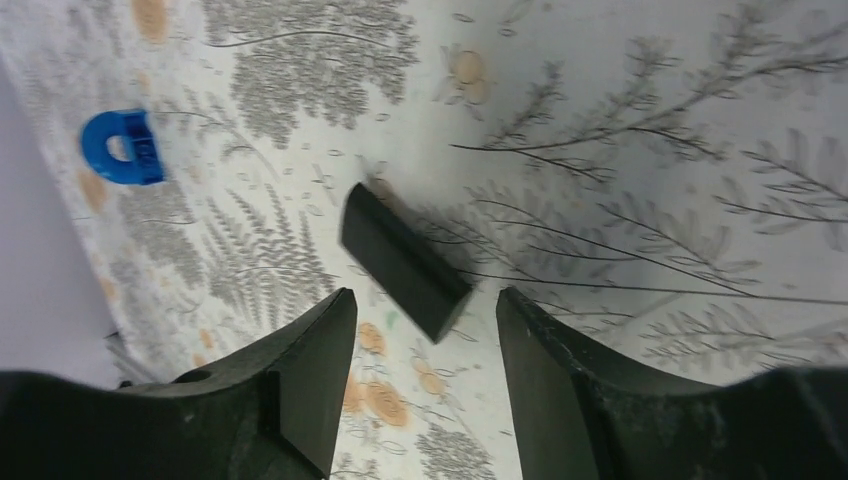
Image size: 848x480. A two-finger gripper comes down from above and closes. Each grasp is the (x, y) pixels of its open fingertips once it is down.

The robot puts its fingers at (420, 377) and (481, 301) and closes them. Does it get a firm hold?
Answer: No

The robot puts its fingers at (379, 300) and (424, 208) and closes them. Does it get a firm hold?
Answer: Yes

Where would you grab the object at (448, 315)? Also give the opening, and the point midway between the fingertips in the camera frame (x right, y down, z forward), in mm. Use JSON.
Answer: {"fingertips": [[380, 298], [424, 212]], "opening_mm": 54, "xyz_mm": [-12, 6, 179]}

